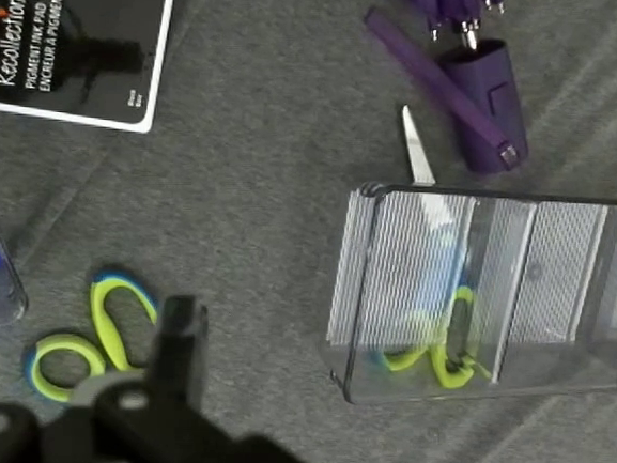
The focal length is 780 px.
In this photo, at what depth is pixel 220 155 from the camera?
1.490ft

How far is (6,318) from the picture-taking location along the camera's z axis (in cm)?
36.3

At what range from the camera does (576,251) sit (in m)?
0.566

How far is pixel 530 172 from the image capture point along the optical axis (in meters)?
0.538

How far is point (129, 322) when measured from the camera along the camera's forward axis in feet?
1.527

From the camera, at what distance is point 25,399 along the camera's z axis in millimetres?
460

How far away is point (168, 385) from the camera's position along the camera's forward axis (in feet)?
0.398

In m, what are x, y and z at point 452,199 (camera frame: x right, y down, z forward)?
(0.093, -0.021, 0.513)

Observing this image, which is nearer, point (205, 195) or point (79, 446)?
point (79, 446)

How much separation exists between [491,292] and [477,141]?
4.84 inches

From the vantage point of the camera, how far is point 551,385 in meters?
0.579

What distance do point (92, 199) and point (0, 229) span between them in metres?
0.052

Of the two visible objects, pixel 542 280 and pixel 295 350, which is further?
pixel 542 280

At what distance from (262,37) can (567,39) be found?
0.207 m

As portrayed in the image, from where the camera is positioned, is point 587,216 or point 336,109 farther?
point 587,216

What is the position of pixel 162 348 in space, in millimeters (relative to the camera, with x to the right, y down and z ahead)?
(-25, 20, 131)

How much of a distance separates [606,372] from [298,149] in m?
0.304
